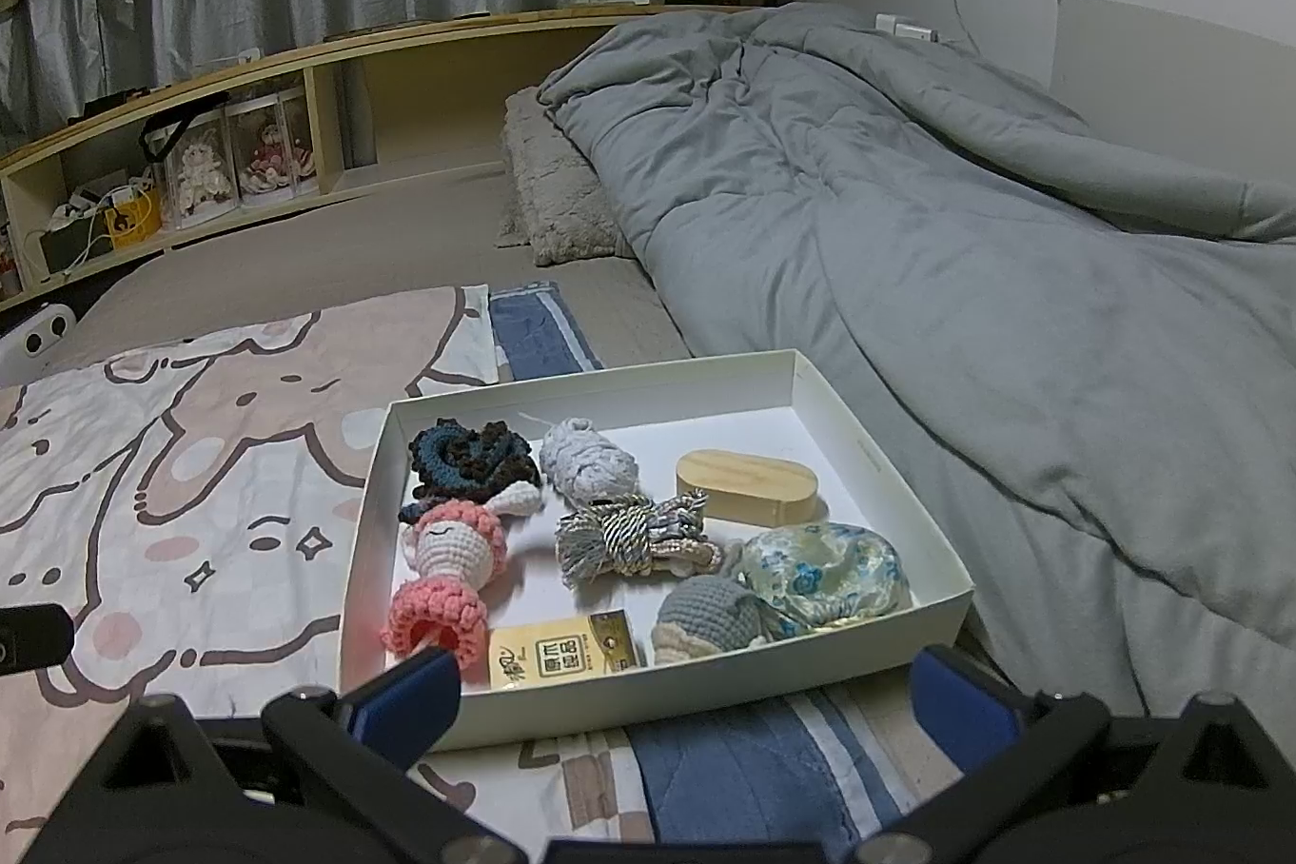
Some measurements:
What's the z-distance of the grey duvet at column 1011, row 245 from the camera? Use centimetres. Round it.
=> About 48 cm
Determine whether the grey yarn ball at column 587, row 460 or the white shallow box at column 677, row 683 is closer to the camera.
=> The white shallow box
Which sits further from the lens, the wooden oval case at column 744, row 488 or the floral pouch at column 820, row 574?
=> The wooden oval case
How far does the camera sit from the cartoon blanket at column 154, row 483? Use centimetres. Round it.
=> About 47 cm
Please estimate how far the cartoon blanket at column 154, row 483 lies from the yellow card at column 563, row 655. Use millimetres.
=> About 428 mm
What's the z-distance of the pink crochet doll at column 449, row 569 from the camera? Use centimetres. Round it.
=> About 36 cm
